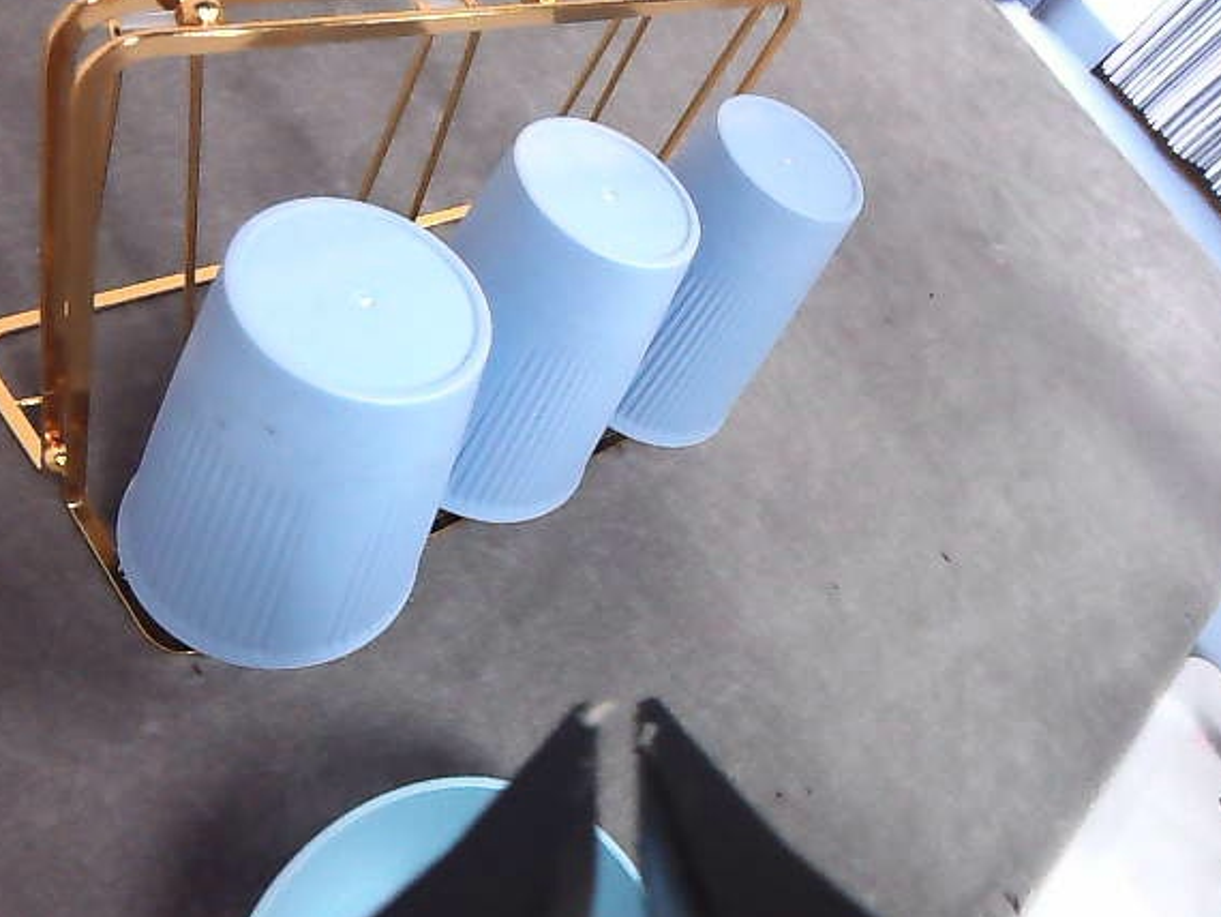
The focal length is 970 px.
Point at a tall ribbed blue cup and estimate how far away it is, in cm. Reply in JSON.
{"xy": [776, 189], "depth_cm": 30.0}
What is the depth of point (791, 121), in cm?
32.6
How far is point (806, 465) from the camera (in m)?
0.470
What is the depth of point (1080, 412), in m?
0.608
